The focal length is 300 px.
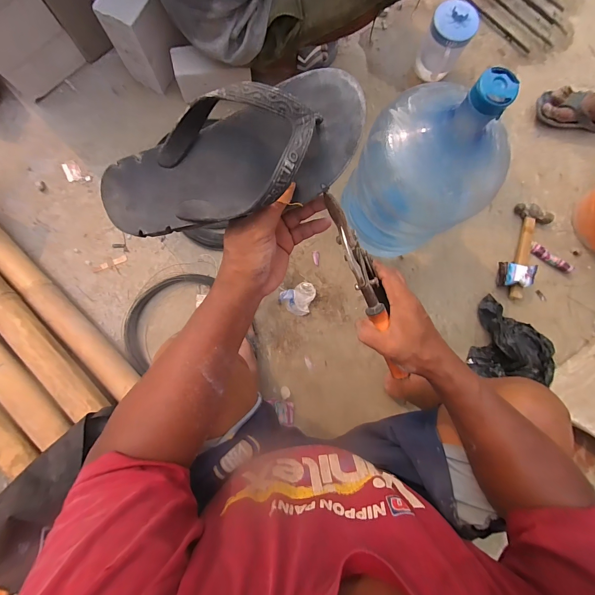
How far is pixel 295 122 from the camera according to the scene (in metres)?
0.235

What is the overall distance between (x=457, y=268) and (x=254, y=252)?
2.731 ft

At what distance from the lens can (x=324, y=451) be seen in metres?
0.378

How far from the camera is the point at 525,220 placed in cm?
91.7

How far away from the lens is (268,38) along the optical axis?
0.678 metres

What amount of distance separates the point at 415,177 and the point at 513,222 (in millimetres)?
608

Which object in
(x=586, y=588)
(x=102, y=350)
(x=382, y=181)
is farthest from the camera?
(x=102, y=350)

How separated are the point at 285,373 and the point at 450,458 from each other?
51.3 centimetres

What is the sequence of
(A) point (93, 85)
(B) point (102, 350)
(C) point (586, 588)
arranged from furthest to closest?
(A) point (93, 85), (B) point (102, 350), (C) point (586, 588)

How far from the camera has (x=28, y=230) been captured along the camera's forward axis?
86.6 cm

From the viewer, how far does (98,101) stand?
90.2cm

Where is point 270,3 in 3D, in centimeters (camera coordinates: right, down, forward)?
(-5.7, -61.8, 62.9)

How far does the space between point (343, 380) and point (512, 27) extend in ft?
4.320

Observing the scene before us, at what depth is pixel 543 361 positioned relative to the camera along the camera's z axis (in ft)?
2.680

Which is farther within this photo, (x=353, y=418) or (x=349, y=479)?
(x=353, y=418)

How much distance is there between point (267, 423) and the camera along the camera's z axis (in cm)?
44.7

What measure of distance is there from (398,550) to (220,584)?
142 mm

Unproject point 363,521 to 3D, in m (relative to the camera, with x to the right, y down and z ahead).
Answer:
(0.062, 0.210, 0.279)

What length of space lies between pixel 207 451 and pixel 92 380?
0.539m

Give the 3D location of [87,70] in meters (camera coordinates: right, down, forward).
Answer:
(-0.639, -0.692, 0.911)

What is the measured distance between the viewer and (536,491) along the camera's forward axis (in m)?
0.290

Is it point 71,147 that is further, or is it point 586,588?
point 71,147
